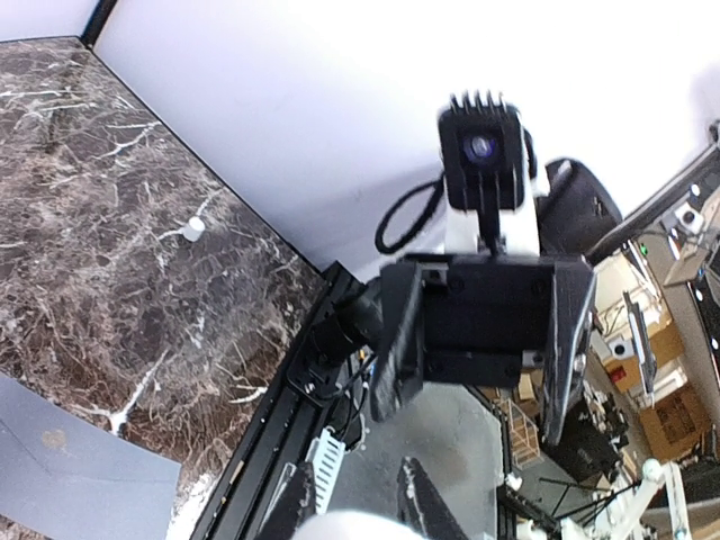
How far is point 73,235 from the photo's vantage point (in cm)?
35.3

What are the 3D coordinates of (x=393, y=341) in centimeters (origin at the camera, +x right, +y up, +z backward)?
(1.6, -2.6, -14.5)

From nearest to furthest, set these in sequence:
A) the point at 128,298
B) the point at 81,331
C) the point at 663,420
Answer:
the point at 81,331
the point at 128,298
the point at 663,420

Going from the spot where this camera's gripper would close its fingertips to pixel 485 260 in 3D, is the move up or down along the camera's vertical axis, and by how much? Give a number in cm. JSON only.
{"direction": "up", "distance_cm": 5.9}

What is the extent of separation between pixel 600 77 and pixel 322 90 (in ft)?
1.506

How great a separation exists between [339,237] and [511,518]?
2.122ft

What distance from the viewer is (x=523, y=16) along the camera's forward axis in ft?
1.511

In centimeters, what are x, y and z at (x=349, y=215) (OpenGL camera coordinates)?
(-0.2, 9.9, -68.0)

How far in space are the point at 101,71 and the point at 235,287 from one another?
0.489 metres

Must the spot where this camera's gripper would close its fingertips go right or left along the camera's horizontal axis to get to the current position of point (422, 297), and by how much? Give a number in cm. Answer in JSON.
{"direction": "right", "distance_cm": 3.3}

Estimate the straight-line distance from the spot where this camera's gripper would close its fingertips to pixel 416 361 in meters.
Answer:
0.095

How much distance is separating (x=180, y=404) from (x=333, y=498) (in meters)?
0.205

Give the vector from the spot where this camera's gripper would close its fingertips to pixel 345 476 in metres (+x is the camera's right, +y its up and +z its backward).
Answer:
(-0.008, -0.198, -0.338)

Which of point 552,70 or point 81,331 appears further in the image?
point 552,70

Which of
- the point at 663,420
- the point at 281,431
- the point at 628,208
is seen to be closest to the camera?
the point at 281,431

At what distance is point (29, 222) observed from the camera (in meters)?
0.314

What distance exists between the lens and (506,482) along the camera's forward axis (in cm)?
64.2

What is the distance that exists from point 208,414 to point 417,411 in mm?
378

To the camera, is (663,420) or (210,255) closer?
(210,255)

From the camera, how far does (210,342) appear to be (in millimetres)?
419

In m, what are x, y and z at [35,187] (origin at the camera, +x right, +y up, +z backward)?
(-0.368, 0.098, -0.339)

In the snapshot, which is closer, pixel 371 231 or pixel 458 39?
pixel 458 39

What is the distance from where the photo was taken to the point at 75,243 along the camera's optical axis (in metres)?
0.350

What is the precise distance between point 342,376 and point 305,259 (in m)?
0.236

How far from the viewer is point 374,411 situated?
125 millimetres

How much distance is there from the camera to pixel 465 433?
26.69 inches

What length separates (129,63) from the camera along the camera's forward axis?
62.2 cm
